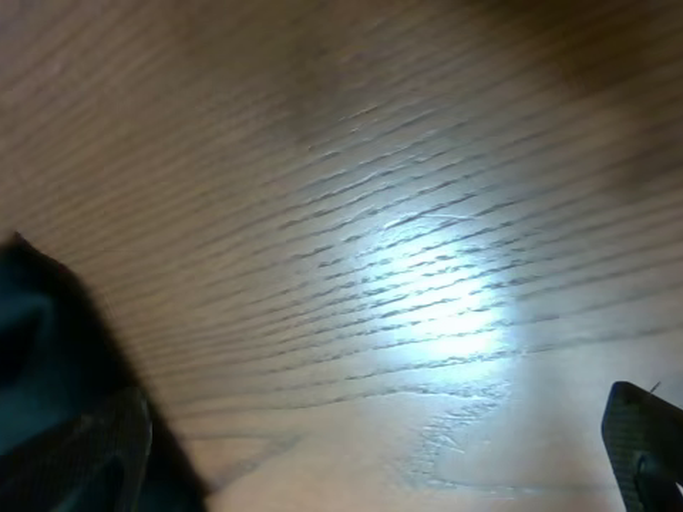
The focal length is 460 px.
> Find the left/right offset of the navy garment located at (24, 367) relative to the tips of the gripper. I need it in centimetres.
left by 14.8 centimetres
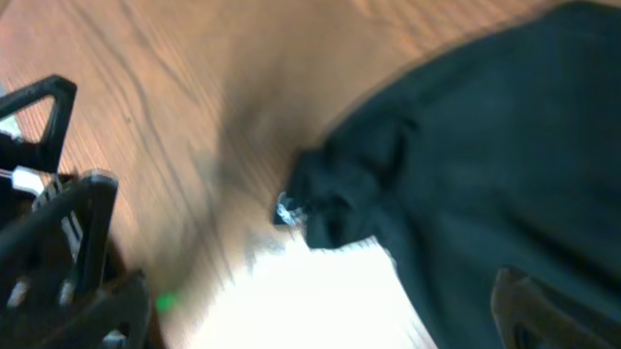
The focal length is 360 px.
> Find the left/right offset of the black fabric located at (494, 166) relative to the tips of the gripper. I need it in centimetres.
right by 12.6 centimetres
